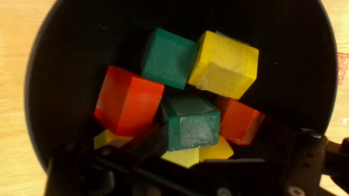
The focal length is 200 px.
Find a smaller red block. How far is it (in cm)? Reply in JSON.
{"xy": [241, 121], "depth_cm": 14.9}
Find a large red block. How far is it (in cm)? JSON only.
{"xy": [129, 102], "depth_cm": 12.2}
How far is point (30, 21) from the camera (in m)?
0.139
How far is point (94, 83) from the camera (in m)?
0.138
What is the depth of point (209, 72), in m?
0.124
